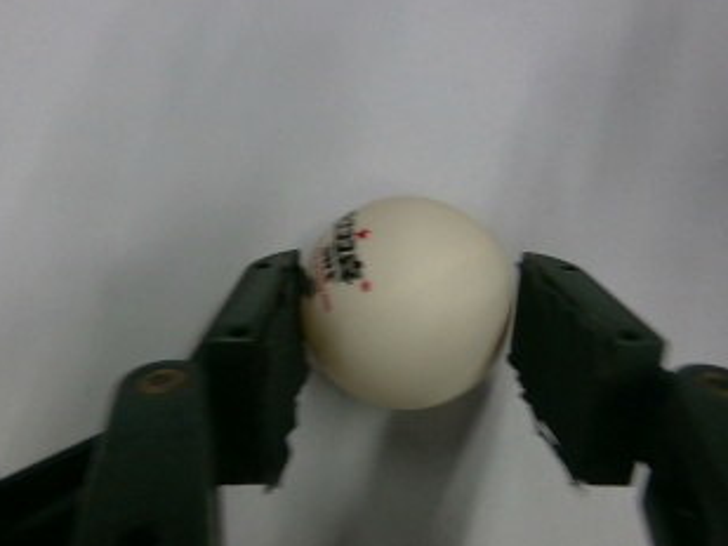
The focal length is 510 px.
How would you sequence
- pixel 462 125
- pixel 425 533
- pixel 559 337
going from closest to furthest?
pixel 559 337
pixel 425 533
pixel 462 125

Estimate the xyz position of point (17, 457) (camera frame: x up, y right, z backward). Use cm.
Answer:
(-4.0, -7.4, -10.8)

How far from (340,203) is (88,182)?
0.060 metres

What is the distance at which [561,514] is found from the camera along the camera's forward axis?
0.112m

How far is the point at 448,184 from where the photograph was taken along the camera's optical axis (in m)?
0.127

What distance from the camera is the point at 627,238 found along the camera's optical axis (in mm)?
126

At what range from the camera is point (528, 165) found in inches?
5.07

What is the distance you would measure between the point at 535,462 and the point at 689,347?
4.7 cm

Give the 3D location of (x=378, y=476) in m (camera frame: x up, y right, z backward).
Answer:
(-0.045, 0.003, -0.112)

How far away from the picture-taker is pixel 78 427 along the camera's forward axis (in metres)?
0.110

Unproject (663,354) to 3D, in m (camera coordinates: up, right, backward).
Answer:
(-0.011, 0.040, -0.069)

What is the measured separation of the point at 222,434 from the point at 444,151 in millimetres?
87

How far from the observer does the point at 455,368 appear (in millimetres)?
85

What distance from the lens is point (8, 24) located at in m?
0.129

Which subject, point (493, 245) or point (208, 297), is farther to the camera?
point (208, 297)

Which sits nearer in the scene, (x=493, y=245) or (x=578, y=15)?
(x=493, y=245)

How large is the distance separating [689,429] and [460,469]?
0.061 metres

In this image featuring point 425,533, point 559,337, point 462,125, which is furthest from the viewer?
point 462,125

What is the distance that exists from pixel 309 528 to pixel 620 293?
3.55 inches

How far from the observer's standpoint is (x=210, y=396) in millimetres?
72

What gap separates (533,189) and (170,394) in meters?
0.099

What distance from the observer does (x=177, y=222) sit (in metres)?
0.121

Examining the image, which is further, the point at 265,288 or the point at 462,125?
the point at 462,125
